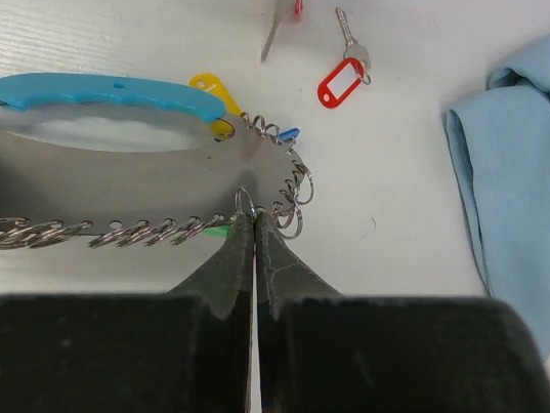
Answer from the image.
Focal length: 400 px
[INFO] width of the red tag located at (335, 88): 2 cm
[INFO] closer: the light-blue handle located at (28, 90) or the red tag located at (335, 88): The light-blue handle
